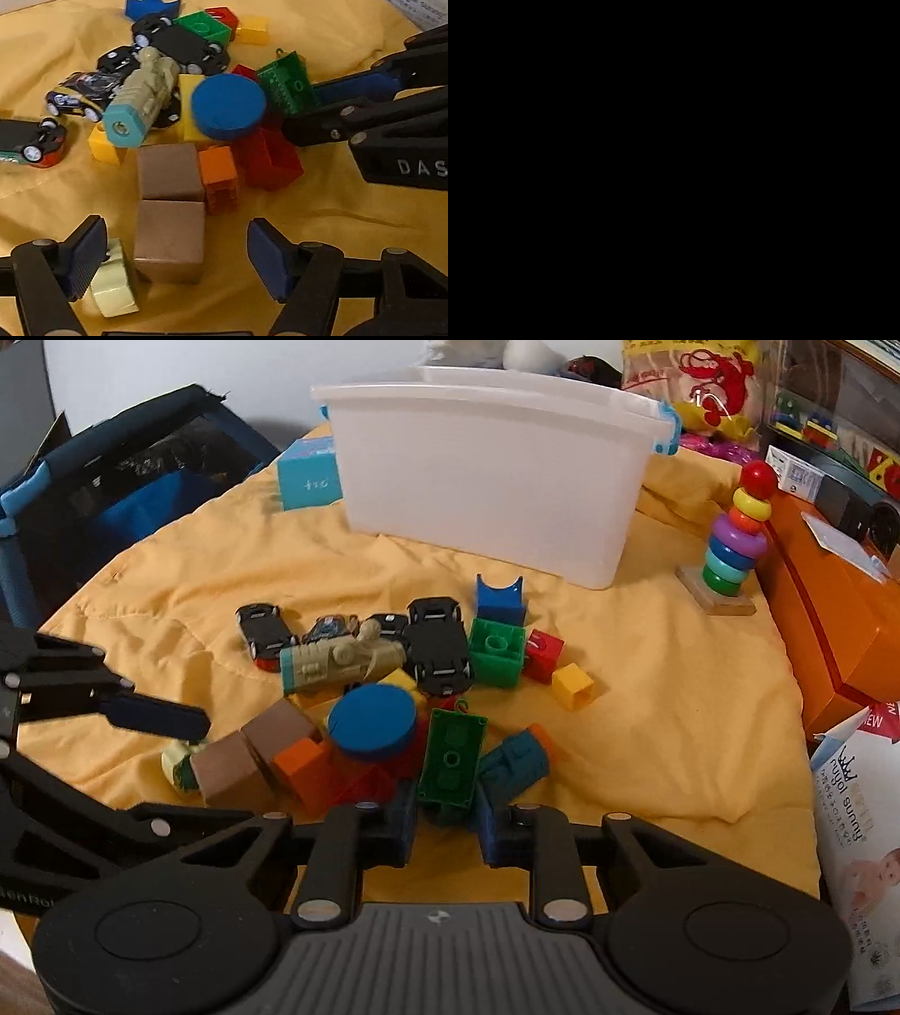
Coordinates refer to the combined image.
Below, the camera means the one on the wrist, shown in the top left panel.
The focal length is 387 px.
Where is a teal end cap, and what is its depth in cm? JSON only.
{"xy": [128, 125], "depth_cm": 18.2}
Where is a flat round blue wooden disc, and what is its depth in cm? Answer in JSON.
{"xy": [227, 105], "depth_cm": 19.4}
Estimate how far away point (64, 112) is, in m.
0.223
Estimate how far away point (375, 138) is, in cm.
12.6
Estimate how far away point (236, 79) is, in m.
0.204
